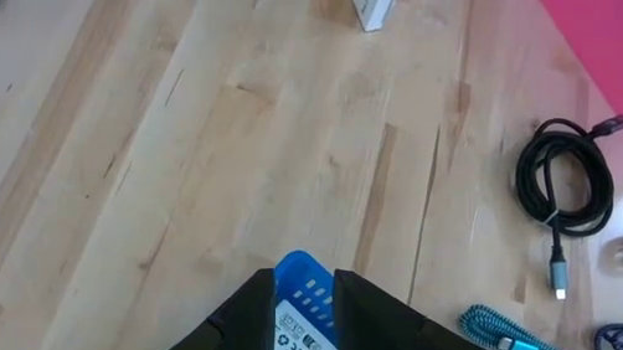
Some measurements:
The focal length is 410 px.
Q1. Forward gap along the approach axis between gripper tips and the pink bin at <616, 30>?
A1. roughly 10.7 in

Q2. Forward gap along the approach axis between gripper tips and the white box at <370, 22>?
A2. roughly 11.0 in

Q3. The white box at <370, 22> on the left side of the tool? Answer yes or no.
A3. no

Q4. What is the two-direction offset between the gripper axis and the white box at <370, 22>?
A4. 2.8 in to the right, 3.6 in up

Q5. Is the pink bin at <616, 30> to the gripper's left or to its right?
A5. right

